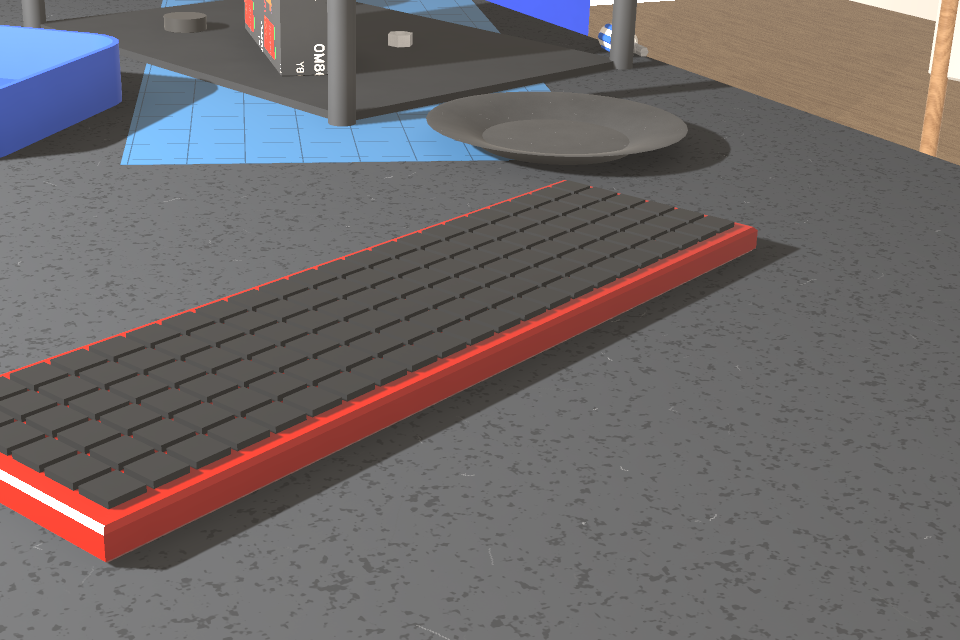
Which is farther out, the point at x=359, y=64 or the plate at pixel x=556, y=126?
the point at x=359, y=64
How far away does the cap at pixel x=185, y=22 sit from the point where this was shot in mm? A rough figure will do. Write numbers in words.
one thousand two hundred sixty-four millimetres
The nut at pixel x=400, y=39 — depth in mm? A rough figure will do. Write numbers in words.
one thousand two hundred thirty-six millimetres
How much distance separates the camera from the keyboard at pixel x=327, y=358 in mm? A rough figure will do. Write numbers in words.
five hundred ninety-five millimetres
